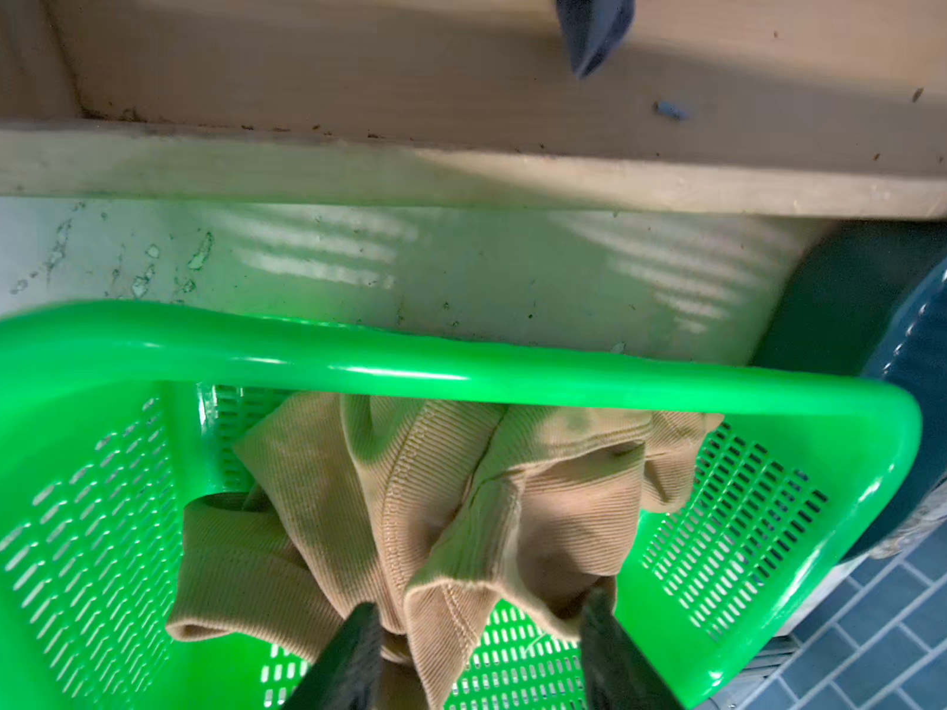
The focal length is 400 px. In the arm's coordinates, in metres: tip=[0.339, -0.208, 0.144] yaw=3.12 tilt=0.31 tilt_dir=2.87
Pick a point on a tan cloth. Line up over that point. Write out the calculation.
Tan cloth: at (441, 509)
Where the gripper would land: (434, 461)
Error right in the image ~ 0.000 m
Error up in the image ~ -0.015 m
Image right, in the arm's axes = (cos(yaw), sin(yaw)) = (cos(3.12), sin(3.12)) = (-1.000, 0.022)
Image up, in the arm's axes = (-sin(yaw), cos(yaw)) = (-0.022, -1.000)
Move = error right * image right + error up * image up = 0.000 * (-1.000, 0.022) + (-0.015) * (-0.022, -1.000) = (0.000, 0.015) m
New position = tip + move = (0.339, -0.208) + (0.000, 0.015) = (0.339, -0.193) m
Length of the move = sqrt(0.000**2 + 0.015**2) = 0.015 m
Lined up before moving (within 0.02 m)? 0.015 < 0.02, so yes
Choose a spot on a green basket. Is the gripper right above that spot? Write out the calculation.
Green basket: at (35, 501)
Where the gripper would land: (434, 461)
Error right in the image ~ -0.111 m
Error up in the image ~ 0.010 m (as if seen from straight overhead; perspective puts the point's pixel below the landing spot)
Image right, in the arm's axes = (cos(yaw), sin(yaw)) = (cos(3.12), sin(3.12)) = (-1.000, 0.022)
Image up, in the arm's axes = (-sin(yaw), cos(yaw)) = (-0.022, -1.000)
Move = error right * image right + error up * image up = -0.111 * (-1.000, 0.022) + 0.010 * (-0.022, -1.000) = (0.111, -0.012) m
New position = tip + move = (0.339, -0.208) + (0.111, -0.012) = (0.450, -0.220) m
Length of the move = sqrt(0.111**2 + (-0.012)**2) = 0.112 m
Lined up (within 0.02 m)? 0.112 >= 0.02, so no
